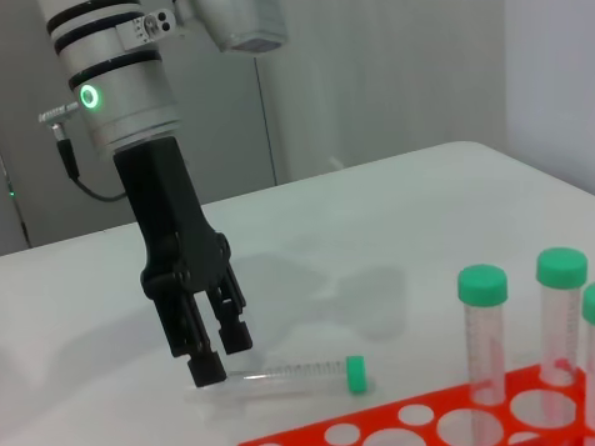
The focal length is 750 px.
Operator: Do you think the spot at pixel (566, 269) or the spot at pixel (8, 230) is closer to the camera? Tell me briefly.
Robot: the spot at pixel (566, 269)
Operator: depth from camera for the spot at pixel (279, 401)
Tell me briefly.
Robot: 50.7 cm, roughly.
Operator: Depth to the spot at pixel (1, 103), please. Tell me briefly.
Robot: 169.4 cm or so.
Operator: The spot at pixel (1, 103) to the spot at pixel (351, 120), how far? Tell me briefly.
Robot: I'd say 85.0 cm.
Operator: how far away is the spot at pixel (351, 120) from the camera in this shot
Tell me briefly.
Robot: 132.9 cm from the camera.
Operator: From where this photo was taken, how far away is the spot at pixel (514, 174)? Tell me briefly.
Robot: About 82.8 cm.
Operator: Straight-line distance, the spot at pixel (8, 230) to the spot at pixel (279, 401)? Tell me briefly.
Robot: Somewhere around 149.5 cm.
